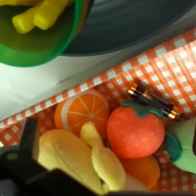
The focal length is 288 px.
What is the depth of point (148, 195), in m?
0.097
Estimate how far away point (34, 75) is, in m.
0.320
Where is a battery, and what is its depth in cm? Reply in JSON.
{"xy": [152, 100], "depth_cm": 26.5}
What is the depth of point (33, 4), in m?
0.200
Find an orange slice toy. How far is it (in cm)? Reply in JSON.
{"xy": [90, 109], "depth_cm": 26.6}
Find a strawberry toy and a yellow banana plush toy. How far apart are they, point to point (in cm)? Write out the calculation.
Strawberry toy: at (135, 131), depth: about 24.8 cm
Yellow banana plush toy: at (66, 149), depth: about 24.0 cm
Difference across the image: about 6.1 cm
Depth difference = 24.8 - 24.0 = 0.8 cm
Distance = sqrt(difference across the image^2 + depth difference^2) = sqrt(6.1^2 + 0.8^2) = 6.2 cm
